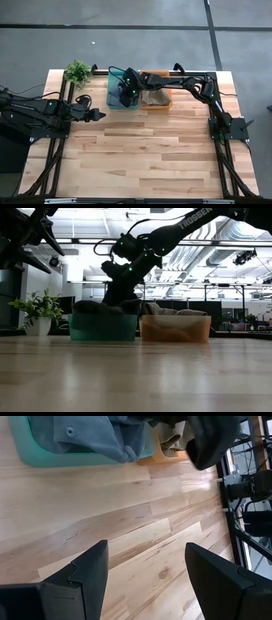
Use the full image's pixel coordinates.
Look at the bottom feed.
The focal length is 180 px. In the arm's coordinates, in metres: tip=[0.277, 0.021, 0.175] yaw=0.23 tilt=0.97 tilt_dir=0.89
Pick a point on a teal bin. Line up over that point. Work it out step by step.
Teal bin: pixel (39, 455)
Spot straight below the gripper: (39, 552)
Offset right in the picture ≈ -0.029 m
Offset up in the picture ≈ 0.096 m
Picture right, in the arm's axes = (cos(yaw), sin(yaw)) = (cos(0.23), sin(0.23)) = (0.974, 0.228)
Picture up, in the arm's axes = (-sin(yaw), cos(yaw)) = (-0.228, 0.974)
Move = offset right * picture right + offset up * picture up = -0.029 * (0.974, 0.228) + 0.096 * (-0.228, 0.974) = (-0.050, 0.087) m
Goal = tip + move = (0.277, 0.021) + (-0.050, 0.087) = (0.227, 0.108) m
Length of the move = sqrt((-0.050)^2 + 0.087^2) = 0.100 m
Lined up to begin with (within 0.02 m)? 0.100 >= 0.02, so no
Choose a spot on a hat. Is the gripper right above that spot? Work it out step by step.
Hat: pixel (90, 436)
Spot straight below the gripper: (39, 552)
Offset right in the picture ≈ 0.001 m
Offset up in the picture ≈ 0.112 m
Picture right, in the arm's axes = (cos(yaw), sin(yaw)) = (cos(0.23), sin(0.23)) = (0.974, 0.228)
Picture up, in the arm's axes = (-sin(yaw), cos(yaw)) = (-0.228, 0.974)
Move = offset right * picture right + offset up * picture up = 0.001 * (0.974, 0.228) + 0.112 * (-0.228, 0.974) = (-0.025, 0.109) m
Goal = tip + move = (0.277, 0.021) + (-0.025, 0.109) = (0.252, 0.130) m
Length of the move = sqrt((-0.025)^2 + 0.109^2) = 0.112 m
Lined up (within 0.02 m)? 0.112 >= 0.02, so no
